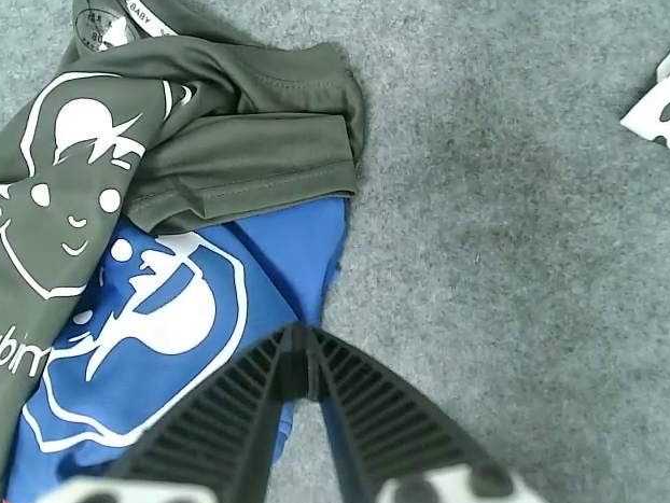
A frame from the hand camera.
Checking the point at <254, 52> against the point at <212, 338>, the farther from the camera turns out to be the point at <254, 52>.
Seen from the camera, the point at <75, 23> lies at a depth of 0.256 meters.
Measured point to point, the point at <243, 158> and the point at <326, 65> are 0.068 meters apart.
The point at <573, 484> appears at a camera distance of 0.257 meters.
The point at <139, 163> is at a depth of 0.230 meters.
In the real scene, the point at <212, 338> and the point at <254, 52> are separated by 0.152 meters, point to point.
